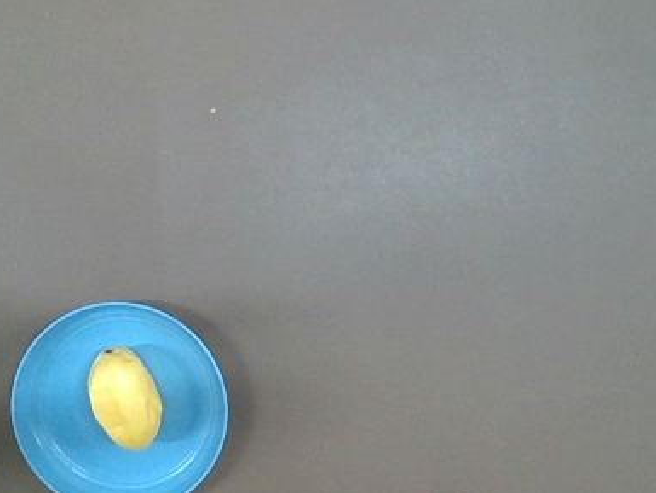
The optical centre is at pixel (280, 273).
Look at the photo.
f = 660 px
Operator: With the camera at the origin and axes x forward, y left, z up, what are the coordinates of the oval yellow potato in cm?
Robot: (54.6, 12.7, -10.7)
